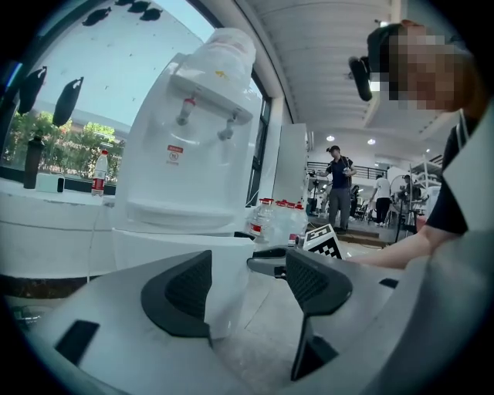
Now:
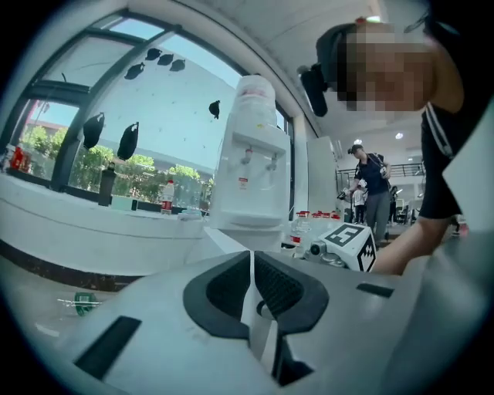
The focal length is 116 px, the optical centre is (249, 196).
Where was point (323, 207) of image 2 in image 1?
[288, 196]
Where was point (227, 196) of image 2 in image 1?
[143, 174]
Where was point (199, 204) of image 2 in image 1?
hidden
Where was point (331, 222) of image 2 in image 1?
[295, 212]
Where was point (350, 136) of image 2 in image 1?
[323, 130]
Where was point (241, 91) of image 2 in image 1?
[211, 39]
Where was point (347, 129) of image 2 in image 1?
[325, 123]
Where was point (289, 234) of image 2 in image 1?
[250, 222]
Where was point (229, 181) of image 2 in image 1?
[150, 150]
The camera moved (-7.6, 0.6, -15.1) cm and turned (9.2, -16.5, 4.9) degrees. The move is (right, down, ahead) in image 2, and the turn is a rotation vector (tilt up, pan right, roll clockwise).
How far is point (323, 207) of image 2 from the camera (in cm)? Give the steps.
In image 1: (288, 196)
Lens distortion: too large to triangulate
Depth by eye: about 155.2 cm
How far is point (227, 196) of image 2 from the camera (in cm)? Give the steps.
In image 1: (143, 174)
Lens distortion: too large to triangulate
Depth by eye: about 38.9 cm
